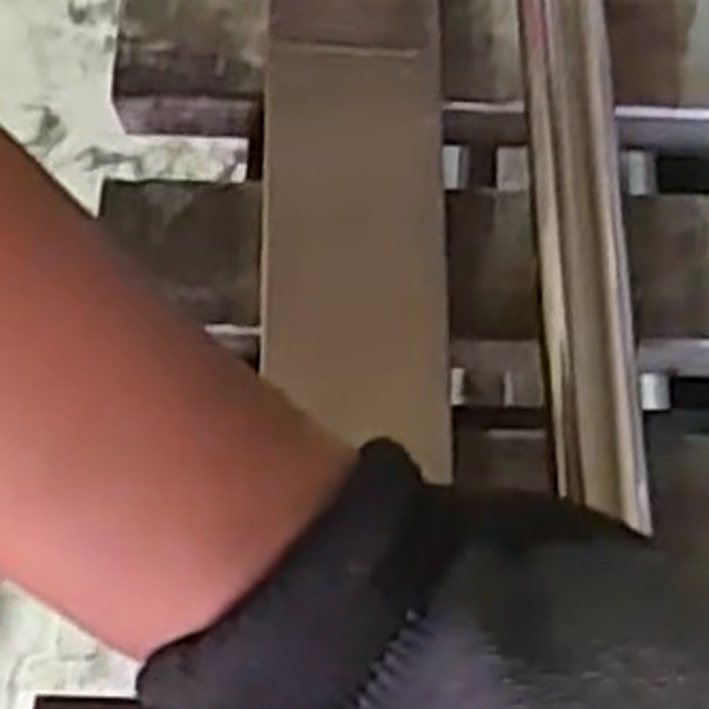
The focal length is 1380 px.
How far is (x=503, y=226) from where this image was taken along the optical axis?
39.9 cm

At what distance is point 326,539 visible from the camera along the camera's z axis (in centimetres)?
29.3

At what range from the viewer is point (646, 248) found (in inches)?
15.66

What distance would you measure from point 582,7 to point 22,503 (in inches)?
7.88

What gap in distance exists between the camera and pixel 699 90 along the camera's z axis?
1.357 feet

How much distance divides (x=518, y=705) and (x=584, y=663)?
16mm

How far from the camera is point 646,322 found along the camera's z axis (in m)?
0.39

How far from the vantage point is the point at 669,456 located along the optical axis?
0.37m

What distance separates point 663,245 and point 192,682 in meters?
0.19

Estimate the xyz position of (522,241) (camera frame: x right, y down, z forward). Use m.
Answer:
(0.048, -0.032, 0.396)

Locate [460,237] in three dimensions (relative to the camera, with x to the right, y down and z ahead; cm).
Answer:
(3.1, -3.4, 40.2)

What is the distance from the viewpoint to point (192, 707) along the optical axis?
0.949 feet

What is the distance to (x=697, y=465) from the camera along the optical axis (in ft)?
1.22

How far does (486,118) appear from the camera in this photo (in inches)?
16.72

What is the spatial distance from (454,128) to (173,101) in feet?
0.28

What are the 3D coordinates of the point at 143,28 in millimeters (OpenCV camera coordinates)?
(-63, -99, 434)

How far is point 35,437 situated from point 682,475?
6.96 inches
